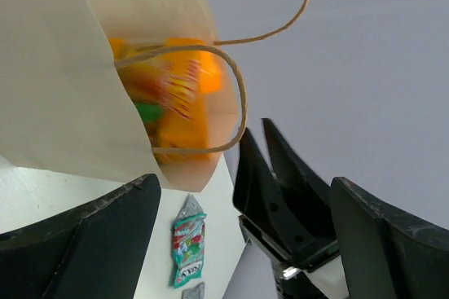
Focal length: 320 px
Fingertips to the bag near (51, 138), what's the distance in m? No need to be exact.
Around 0.30 m.
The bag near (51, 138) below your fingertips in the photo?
No.
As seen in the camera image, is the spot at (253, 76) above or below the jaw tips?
Above.
